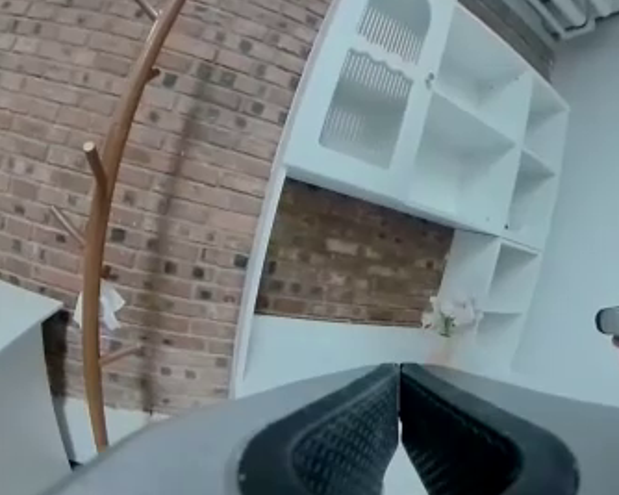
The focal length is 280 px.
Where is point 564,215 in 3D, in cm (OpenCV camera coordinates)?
(125.1, -14.9, 100.4)

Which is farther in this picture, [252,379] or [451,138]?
[451,138]

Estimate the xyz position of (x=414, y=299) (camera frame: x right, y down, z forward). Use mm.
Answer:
(425, 223, 1094)

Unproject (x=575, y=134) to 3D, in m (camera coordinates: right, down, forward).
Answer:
(1.357, -0.609, 0.956)

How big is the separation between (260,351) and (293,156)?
561 mm

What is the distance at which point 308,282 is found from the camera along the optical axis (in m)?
0.979

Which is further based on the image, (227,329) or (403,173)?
(227,329)

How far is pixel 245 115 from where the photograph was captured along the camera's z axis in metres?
0.832

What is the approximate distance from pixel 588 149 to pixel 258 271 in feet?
5.230

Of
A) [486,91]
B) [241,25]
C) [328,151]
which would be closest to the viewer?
[328,151]

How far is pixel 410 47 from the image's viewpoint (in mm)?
570

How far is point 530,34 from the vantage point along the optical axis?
3.230 feet

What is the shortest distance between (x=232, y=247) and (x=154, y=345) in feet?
1.385

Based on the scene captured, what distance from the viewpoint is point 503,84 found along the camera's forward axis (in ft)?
2.602

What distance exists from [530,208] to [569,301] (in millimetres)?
549

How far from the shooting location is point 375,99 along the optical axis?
586mm

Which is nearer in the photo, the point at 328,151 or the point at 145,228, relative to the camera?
the point at 328,151

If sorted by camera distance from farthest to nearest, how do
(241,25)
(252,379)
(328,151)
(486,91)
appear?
1. (486,91)
2. (241,25)
3. (252,379)
4. (328,151)

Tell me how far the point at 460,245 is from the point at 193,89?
41.09 inches

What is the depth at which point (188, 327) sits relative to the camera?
3.023 feet

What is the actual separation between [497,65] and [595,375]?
1407 millimetres

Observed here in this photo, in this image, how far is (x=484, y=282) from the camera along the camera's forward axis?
790 mm

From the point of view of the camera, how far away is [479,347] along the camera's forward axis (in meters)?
1.031
